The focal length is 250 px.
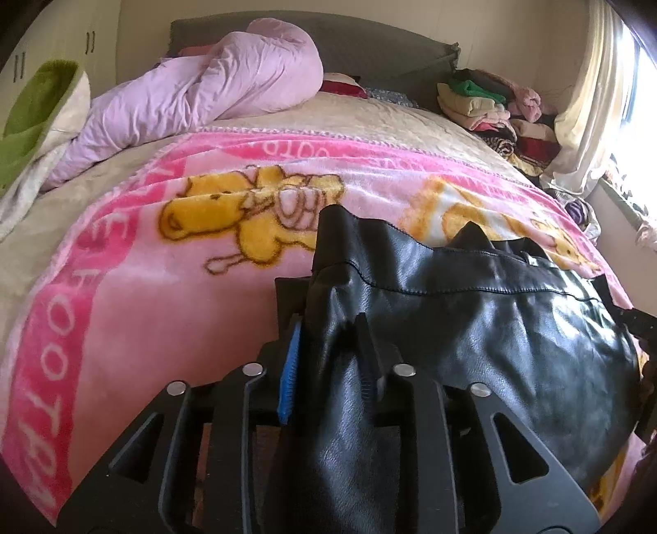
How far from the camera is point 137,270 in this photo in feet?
0.532

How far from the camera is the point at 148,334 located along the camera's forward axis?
12.8 cm

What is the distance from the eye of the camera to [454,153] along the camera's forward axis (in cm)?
65.4

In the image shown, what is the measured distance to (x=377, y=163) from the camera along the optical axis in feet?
1.274

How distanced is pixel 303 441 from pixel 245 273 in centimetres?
13.8

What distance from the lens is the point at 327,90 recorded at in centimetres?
118.4

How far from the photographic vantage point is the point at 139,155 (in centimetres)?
38.1

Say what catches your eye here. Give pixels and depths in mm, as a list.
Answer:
- pink cartoon blanket (144, 296): 146 mm
- black leather-look jacket (472, 329): 137 mm

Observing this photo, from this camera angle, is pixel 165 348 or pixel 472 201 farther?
pixel 472 201

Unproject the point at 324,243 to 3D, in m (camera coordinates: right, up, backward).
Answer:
(-0.002, 0.011, -0.145)

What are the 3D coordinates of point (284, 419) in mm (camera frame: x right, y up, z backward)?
(-13, -46, -64)

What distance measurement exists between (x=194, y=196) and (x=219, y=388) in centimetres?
24.2

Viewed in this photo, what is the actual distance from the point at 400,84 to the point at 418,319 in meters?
1.813

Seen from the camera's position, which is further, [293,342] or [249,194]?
[249,194]

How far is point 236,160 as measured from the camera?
0.313 m

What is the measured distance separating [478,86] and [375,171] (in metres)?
1.456

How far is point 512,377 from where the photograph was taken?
11.4 centimetres

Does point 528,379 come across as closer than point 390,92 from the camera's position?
Yes
